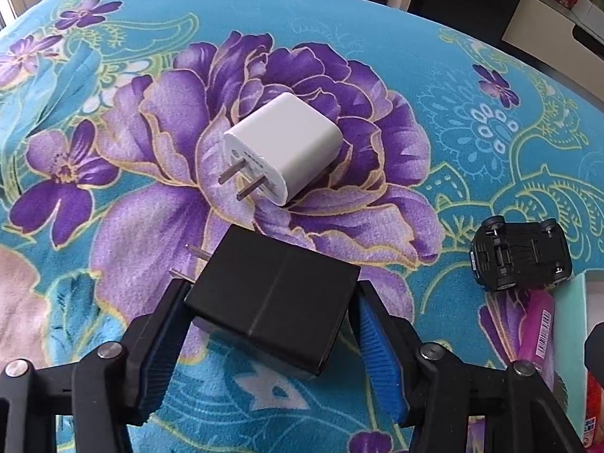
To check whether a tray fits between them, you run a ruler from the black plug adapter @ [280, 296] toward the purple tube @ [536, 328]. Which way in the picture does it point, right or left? right
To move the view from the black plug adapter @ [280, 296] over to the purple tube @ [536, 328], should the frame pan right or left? right
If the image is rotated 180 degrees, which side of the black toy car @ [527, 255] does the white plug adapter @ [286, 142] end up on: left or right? right
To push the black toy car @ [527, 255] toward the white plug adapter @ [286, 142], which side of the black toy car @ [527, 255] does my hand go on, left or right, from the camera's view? right
